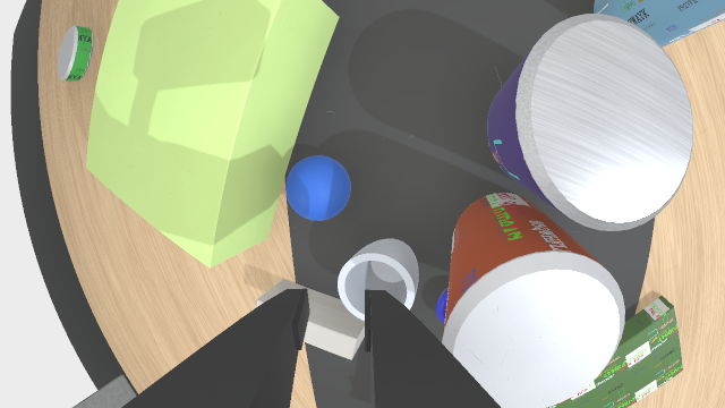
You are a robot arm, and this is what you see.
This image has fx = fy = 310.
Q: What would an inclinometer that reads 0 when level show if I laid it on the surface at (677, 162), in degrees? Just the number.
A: 0
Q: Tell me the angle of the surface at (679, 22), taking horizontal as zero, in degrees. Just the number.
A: 90
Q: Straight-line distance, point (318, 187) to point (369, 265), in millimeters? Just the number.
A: 73
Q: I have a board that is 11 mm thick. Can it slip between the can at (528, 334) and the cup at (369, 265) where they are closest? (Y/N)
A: Y.
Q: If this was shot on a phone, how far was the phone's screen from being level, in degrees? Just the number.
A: 20
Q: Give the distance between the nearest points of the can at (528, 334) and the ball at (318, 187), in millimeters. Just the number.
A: 70
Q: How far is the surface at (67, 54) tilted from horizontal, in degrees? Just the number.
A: 2
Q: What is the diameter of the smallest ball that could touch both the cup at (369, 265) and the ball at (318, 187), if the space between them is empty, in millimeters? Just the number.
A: 27
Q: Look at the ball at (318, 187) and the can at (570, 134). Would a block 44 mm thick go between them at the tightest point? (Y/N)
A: Y.
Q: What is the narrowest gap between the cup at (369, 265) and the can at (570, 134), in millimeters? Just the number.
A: 76
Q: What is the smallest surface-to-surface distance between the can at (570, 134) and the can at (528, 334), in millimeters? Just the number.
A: 7
